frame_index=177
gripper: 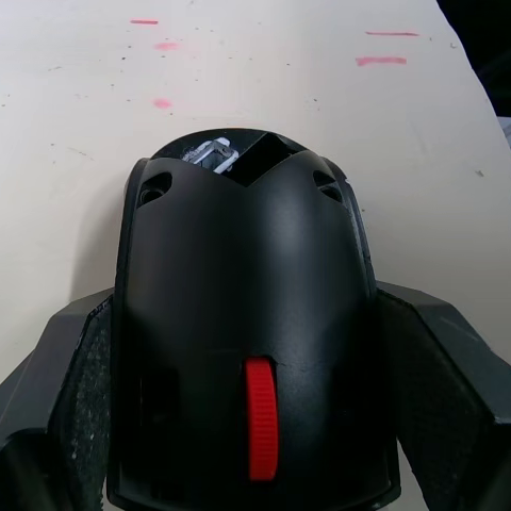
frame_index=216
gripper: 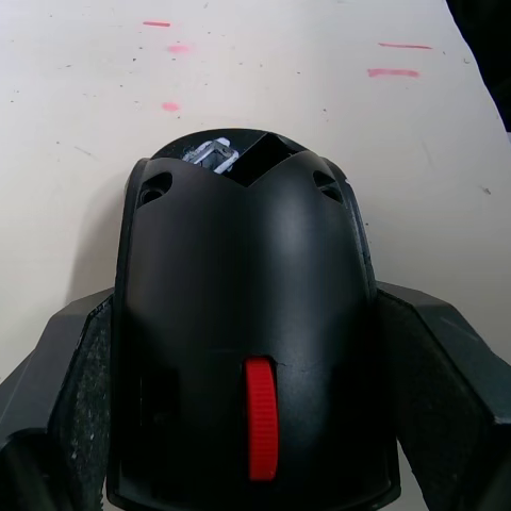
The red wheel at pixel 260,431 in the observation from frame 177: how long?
2.0 centimetres
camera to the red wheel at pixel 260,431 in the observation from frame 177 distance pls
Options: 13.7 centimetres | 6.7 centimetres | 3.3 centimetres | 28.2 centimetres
6.7 centimetres
